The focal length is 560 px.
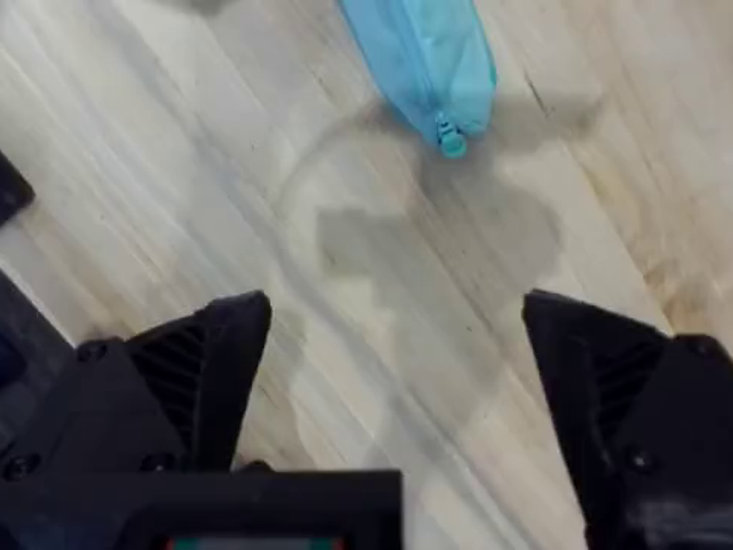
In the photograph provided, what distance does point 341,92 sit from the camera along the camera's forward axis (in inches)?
17.06

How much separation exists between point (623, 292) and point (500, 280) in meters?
0.108

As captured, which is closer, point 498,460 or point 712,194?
point 712,194

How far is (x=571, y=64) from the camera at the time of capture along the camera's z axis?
41.8 centimetres

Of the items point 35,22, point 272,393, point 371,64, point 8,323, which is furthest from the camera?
point 8,323

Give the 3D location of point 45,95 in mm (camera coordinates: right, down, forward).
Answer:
(-250, -140, 445)

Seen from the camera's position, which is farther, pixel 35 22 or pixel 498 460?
pixel 498 460

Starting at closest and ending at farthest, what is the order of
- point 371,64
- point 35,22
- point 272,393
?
point 371,64 → point 35,22 → point 272,393

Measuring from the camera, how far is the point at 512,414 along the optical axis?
51.1 cm

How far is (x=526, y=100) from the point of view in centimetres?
42.8

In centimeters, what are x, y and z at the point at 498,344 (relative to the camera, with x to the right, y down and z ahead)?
(11.7, 6.2, 49.1)

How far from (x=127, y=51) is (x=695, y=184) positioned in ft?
1.508

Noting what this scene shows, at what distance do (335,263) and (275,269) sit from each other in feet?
0.168

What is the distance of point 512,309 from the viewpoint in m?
0.480

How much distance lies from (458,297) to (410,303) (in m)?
0.043

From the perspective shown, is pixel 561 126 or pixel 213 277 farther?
pixel 213 277

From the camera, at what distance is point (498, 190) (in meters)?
0.450

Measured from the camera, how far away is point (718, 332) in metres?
0.477

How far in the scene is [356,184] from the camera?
0.455m

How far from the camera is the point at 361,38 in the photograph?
1.244ft

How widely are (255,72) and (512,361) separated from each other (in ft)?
1.062

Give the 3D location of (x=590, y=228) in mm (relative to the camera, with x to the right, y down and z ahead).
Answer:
(186, -39, 456)

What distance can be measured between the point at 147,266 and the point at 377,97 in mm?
241
